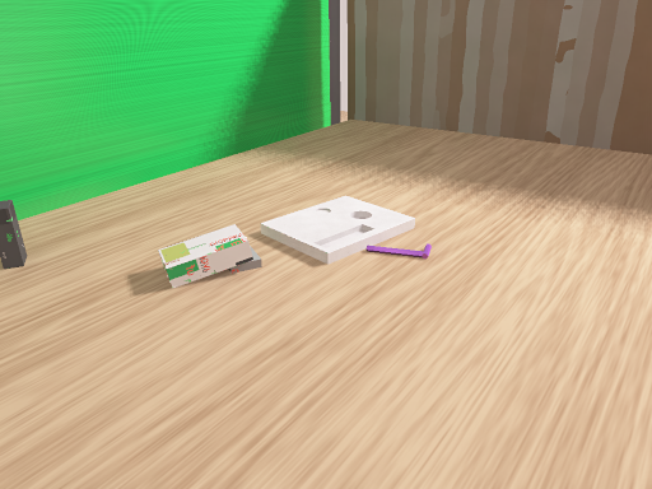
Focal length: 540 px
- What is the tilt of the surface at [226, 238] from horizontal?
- 9°
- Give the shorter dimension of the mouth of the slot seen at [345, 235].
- 23 mm
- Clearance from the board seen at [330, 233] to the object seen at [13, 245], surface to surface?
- 298 mm
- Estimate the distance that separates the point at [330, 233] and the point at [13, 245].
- 388 mm
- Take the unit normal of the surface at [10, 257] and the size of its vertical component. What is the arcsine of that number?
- 0°
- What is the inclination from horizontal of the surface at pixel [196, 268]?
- 90°
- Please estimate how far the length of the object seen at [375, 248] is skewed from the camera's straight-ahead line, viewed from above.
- 72°
